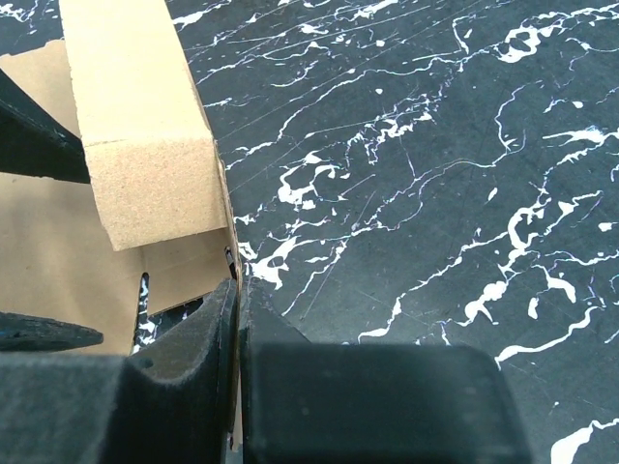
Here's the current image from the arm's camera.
**Question:** Is the cardboard at <10, 241> closer to the image's right edge than to its left edge?
**Answer:** No

**Question:** If the box at <38, 246> were shoved to the left across the picture, would it head toward the edge or the middle?
**Answer:** The edge

